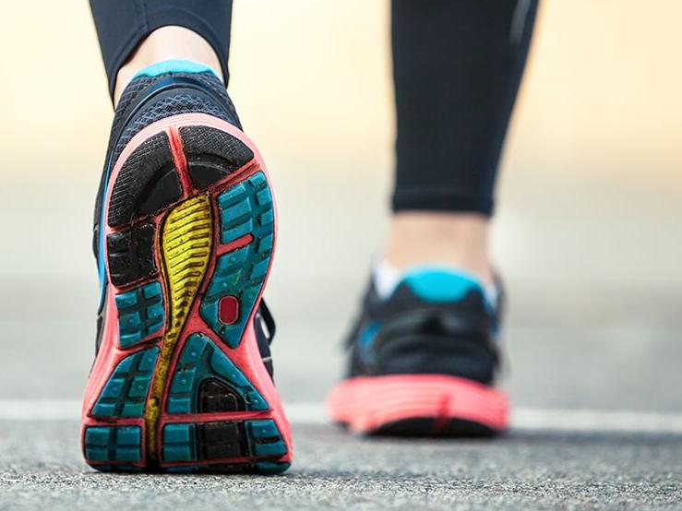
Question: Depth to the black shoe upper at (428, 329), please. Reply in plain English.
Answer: That's 132.1 cm.

